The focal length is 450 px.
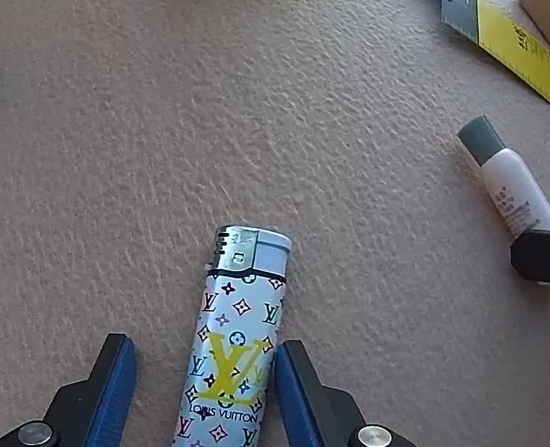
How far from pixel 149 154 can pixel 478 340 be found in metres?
0.13

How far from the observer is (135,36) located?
0.16 metres

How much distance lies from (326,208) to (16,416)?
0.389 feet

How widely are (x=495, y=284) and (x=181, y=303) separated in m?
0.12

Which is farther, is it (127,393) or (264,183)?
(264,183)

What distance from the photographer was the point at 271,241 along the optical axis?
0.13 metres

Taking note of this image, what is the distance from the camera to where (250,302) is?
0.12m

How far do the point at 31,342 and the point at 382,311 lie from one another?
0.11 meters

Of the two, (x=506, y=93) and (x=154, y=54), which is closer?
(x=154, y=54)

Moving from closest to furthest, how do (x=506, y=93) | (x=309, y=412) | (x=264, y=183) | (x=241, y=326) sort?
(x=309, y=412) → (x=241, y=326) → (x=264, y=183) → (x=506, y=93)

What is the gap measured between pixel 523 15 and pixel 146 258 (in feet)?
0.94

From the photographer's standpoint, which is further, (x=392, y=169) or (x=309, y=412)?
(x=392, y=169)

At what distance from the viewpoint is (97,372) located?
94 millimetres

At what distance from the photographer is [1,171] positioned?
5.11 inches

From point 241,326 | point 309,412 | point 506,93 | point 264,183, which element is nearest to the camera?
point 309,412

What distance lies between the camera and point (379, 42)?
19.5 cm

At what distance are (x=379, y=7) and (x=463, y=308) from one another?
0.15 meters

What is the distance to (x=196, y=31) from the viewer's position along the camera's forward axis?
0.563ft

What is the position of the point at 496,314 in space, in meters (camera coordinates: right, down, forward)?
(0.085, 0.034, 0.155)

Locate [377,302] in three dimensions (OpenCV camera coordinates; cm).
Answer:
(3.4, 2.6, 14.5)

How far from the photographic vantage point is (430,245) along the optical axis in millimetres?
159

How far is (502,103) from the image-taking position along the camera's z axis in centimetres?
20.2

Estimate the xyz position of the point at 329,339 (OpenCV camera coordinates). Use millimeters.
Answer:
(17, 36, 136)
